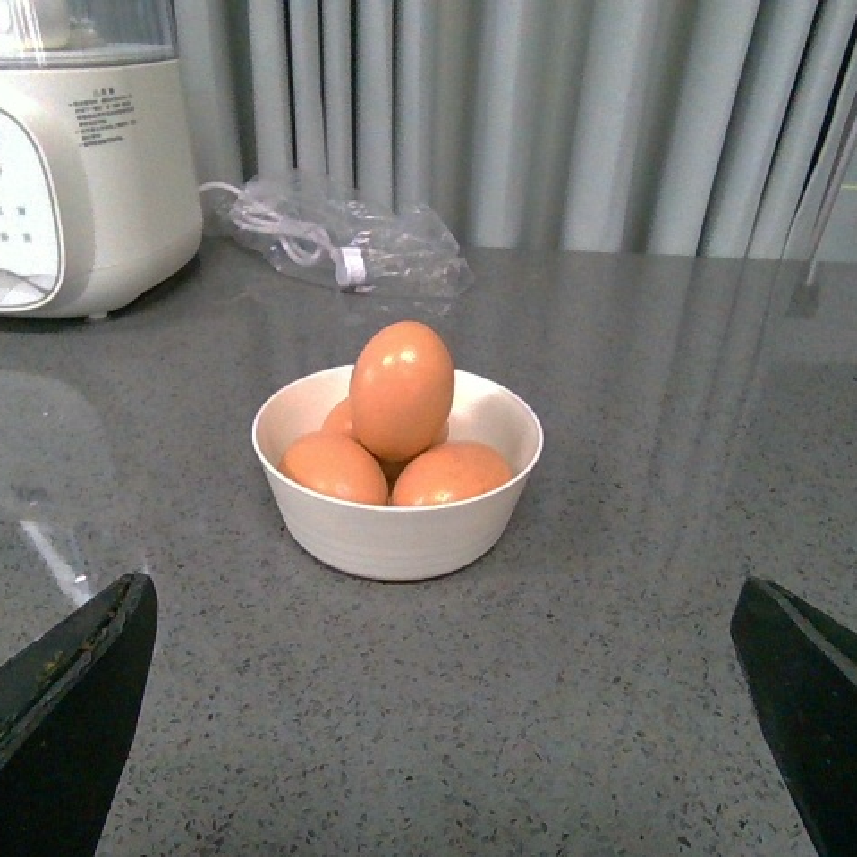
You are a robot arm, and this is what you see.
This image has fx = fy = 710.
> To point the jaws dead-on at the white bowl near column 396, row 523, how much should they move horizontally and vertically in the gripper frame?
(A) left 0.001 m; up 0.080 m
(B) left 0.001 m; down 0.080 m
B
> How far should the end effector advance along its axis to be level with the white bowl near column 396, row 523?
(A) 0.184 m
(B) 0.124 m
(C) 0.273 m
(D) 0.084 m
B
